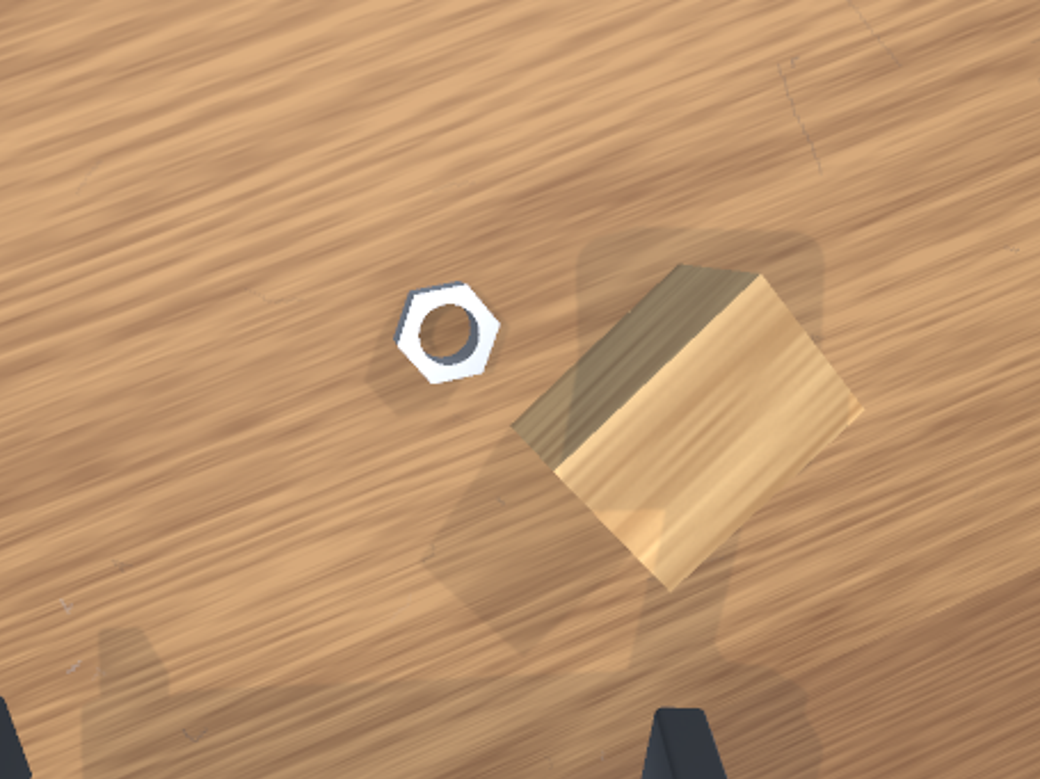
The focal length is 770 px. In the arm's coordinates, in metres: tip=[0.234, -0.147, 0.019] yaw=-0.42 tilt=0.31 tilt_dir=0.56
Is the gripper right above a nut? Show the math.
Nut: pixel (467, 352)
Going straight down, the gripper lands at: (330, 621)
Gap right in the image ≈ 0.026 m
Gap up in the image ≈ 0.054 m
Image right, in the arm's axes = (cos(yaw), sin(yaw)) = (cos(-0.42), sin(-0.42)) = (0.913, -0.408)
Image up, in the arm's axes = (-sin(yaw), cos(yaw)) = (0.408, 0.913)
Move = gap right × image right + gap up × image up = 0.026 × (0.913, -0.408) + 0.054 × (0.408, 0.913) = (0.046, 0.039) m
New position = tip + move = (0.234, -0.147) + (0.046, 0.039) = (0.280, -0.108) m
Length of the move = √(0.046² + 0.039²) = 0.060 m
Lined up (within 0.02 m)? 0.060 ≥ 0.02, so no
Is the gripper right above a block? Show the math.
Block: pixel (689, 416)
Going straight down, the gripper lands at: (330, 621)
Gap right in the image ≈ 0.058 m
Gap up in the image ≈ 0.048 m
Image right, in the arm's axes = (cos(yaw), sin(yaw)) = (cos(-0.42), sin(-0.42)) = (0.913, -0.408)
Image up, in the arm's axes = (-sin(yaw), cos(yaw)) = (0.408, 0.913)
Move = gap right × image right + gap up × image up = 0.058 × (0.913, -0.408) + 0.048 × (0.408, 0.913) = (0.073, 0.020) m
New position = tip + move = (0.234, -0.147) + (0.073, 0.020) = (0.307, -0.127) m
Length of the move = √(0.073² + 0.020²) = 0.076 m
Lined up (within 0.02 m)? 0.076 ≥ 0.02, so no
